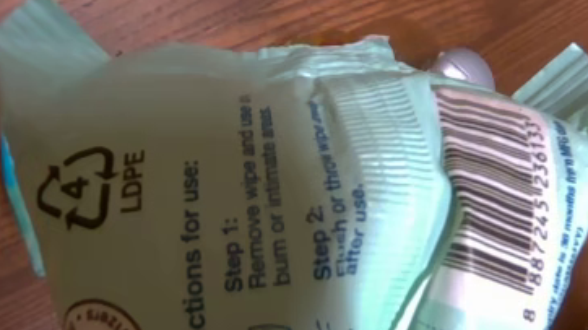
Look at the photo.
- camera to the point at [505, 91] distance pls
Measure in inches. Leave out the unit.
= 15.8
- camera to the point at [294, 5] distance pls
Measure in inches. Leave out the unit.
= 12.9
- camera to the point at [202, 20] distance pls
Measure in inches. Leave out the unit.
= 12.0
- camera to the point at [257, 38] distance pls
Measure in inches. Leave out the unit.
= 12.6
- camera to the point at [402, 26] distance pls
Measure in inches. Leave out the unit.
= 14.1
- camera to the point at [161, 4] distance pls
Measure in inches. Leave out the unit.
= 11.7
